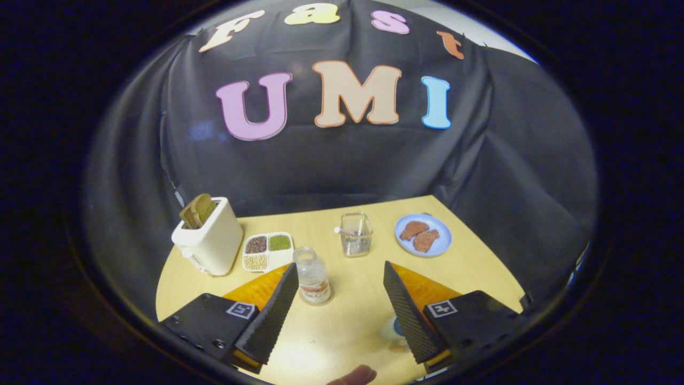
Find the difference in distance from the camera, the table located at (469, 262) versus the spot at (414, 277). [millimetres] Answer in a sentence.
It's 289 millimeters deeper.
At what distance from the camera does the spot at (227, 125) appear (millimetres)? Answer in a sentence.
It's 488 millimeters away.
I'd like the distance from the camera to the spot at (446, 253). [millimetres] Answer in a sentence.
The camera is 448 millimeters from the spot at (446, 253).
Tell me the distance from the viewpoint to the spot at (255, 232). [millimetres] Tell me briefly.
Maybe 518 millimeters.
